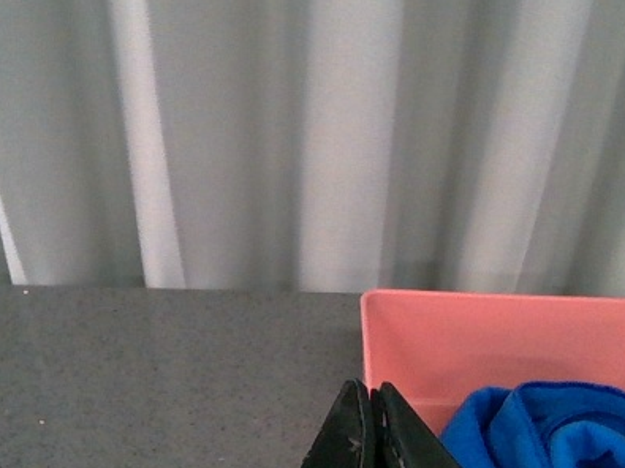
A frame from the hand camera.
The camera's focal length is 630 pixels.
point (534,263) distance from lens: 636 millimetres
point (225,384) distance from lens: 529 millimetres
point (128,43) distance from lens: 526 millimetres
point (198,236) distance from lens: 624 millimetres
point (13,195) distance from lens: 593 millimetres
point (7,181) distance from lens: 584 millimetres
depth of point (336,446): 81 millimetres
